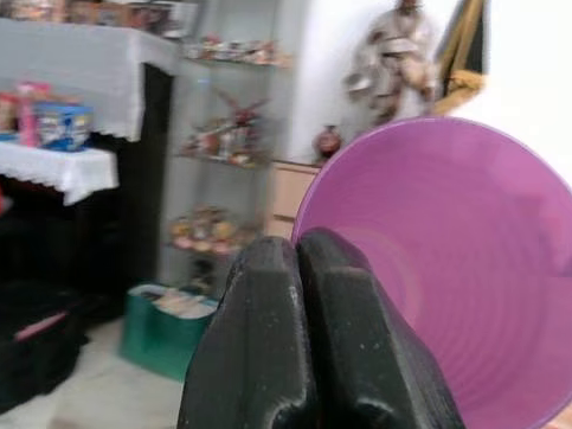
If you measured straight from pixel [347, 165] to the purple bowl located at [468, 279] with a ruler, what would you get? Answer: 0.054 m
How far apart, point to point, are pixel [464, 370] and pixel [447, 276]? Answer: 0.028 m
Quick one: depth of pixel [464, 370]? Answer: 0.136 m
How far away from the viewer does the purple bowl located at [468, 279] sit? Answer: 0.148 m
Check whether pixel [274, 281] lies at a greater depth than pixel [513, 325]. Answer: nope
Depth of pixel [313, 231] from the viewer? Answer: 0.097 m
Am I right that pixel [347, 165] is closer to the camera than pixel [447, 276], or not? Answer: yep
